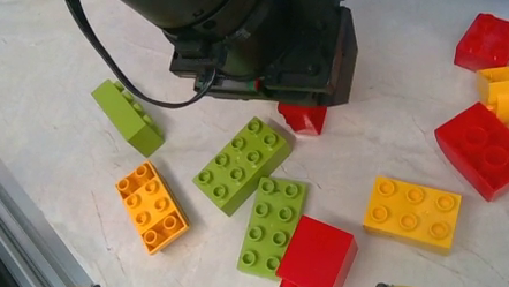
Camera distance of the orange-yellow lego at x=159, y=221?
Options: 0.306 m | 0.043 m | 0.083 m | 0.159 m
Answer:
0.306 m
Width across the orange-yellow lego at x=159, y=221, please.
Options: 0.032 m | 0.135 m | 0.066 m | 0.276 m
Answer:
0.032 m
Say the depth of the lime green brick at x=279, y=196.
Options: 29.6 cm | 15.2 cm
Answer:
29.6 cm
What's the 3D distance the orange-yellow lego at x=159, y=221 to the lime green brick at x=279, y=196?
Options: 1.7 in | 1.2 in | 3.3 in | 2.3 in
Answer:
3.3 in
